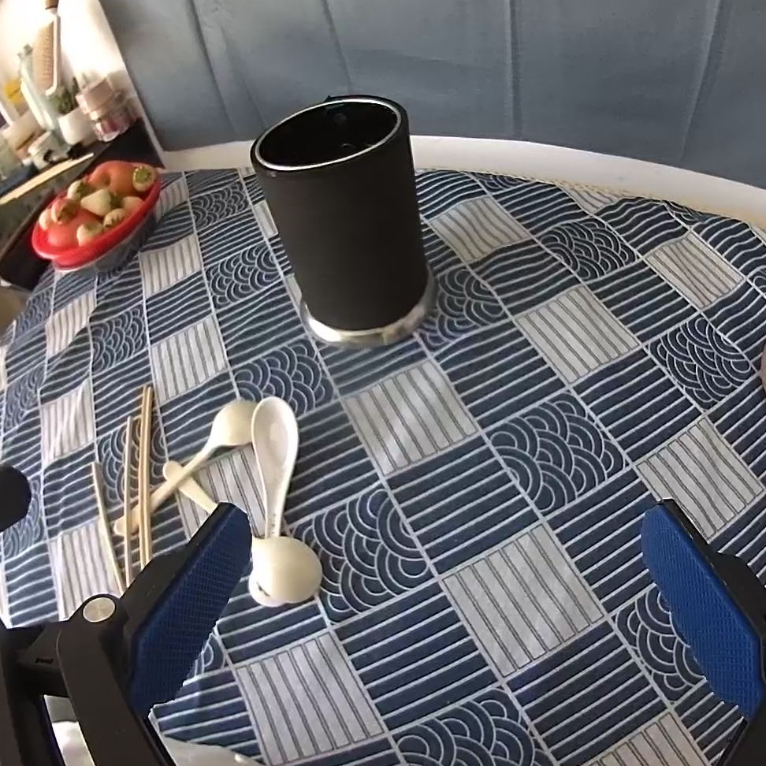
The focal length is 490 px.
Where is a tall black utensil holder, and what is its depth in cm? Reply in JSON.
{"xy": [347, 226], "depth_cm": 29.3}
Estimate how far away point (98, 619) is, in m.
0.060
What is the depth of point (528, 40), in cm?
41.0
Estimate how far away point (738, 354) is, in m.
0.345
